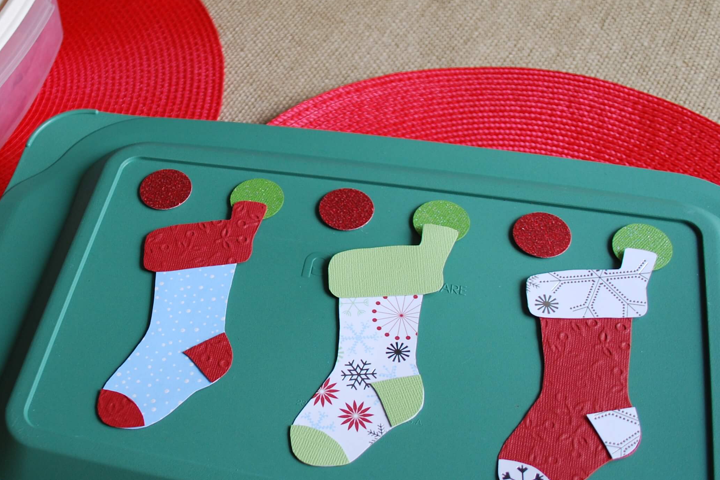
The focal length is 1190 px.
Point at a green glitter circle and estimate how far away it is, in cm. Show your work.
Location: (442, 216)
Endpoints: (414, 212), (470, 219)
Size in the image = sqrt((470 - 414)^2 + (219 - 212)^2) = 56 px
Real size: about 2.3 cm
Depth = focal length * real size / size in the image = 1190 * 2.3 / 56 = 48.9 cm
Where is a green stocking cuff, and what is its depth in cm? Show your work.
Location: (394, 266)
Endpoints: (330, 284), (452, 246)
Size in the image = sqrt((452 - 330)^2 + (284 - 246)^2) = 128 px
Real size: about 5.1 cm
Depth = focal length * real size / size in the image = 1190 * 5.1 / 128 = 47.4 cm
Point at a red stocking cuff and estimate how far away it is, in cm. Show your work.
Location: (205, 241)
Endpoints: (143, 260), (262, 218)
Size in the image = sqrt((262 - 143)^2 + (260 - 218)^2) = 126 px
Real size: about 5.2 cm
Depth = focal length * real size / size in the image = 1190 * 5.2 / 126 = 49.1 cm
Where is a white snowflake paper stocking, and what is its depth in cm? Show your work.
Location: (372, 348)
Endpoints: (328, 463), (451, 204)
Size in the image = sqrt((451 - 328)^2 + (463 - 204)^2) = 287 px
Real size: about 11.1 cm
Depth = focal length * real size / size in the image = 1190 * 11.1 / 287 = 46.0 cm
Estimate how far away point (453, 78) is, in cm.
62.0
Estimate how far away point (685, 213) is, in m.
0.476
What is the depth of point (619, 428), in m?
0.438
